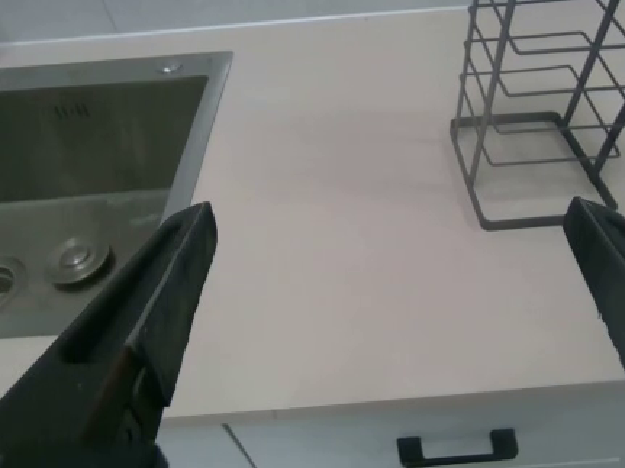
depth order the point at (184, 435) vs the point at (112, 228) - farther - The point at (112, 228).
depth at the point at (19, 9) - 74.5 cm.
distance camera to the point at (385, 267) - 38.2 cm.
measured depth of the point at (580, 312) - 33.2 cm.
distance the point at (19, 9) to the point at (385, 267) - 71.1 cm.
